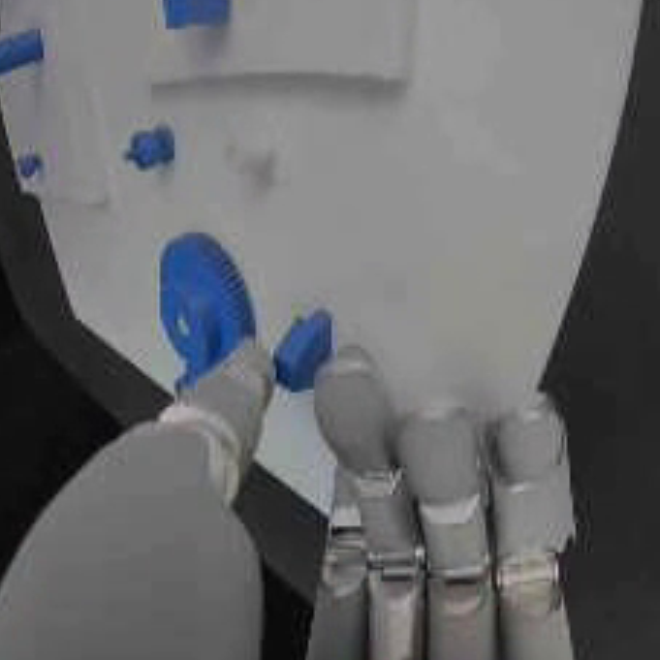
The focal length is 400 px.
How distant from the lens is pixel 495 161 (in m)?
0.097

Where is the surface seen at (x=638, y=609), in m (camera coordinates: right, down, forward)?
(0.122, 0.075, 0.110)

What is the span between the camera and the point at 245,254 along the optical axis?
0.165 meters

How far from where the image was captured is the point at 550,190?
0.091 meters

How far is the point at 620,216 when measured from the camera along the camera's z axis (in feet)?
0.281

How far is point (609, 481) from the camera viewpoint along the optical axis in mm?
108

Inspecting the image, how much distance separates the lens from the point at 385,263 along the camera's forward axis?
0.423ft

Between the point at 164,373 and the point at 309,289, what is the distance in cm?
15.6

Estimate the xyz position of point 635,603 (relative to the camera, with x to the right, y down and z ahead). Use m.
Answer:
(0.120, 0.073, 0.111)

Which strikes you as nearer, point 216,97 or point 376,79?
point 376,79

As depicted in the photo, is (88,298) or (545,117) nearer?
(545,117)

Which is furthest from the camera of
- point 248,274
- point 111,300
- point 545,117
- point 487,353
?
point 111,300

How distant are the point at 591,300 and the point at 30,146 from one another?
0.319 metres

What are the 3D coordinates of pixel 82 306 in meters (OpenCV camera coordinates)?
(-0.218, -0.028, 0.319)

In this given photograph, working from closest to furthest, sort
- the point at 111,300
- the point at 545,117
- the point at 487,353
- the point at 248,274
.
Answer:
the point at 545,117, the point at 487,353, the point at 248,274, the point at 111,300

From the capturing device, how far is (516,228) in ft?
0.329

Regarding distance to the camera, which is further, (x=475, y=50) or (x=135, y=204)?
(x=135, y=204)

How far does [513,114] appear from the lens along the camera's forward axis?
0.090 metres

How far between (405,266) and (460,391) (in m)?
0.037

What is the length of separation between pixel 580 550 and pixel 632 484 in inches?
1.30

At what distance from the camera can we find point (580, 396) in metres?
0.107

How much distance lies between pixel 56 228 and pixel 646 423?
37.6 cm

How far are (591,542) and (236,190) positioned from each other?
0.169m
